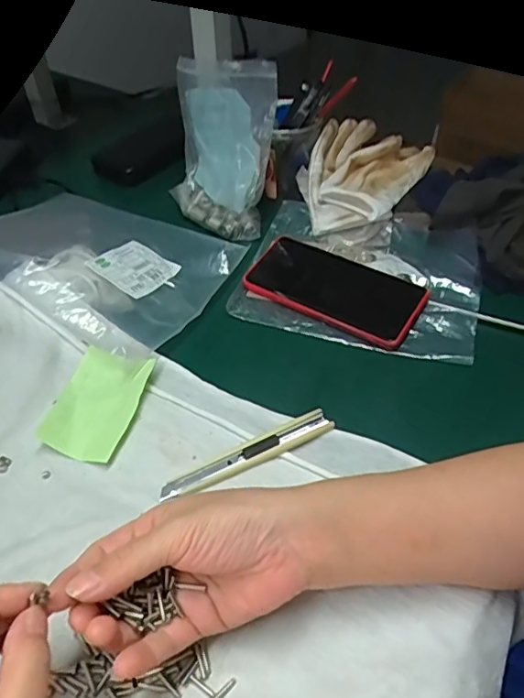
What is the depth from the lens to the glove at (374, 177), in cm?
61.5
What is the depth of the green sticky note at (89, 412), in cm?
42.3
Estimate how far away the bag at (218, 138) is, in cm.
59.3
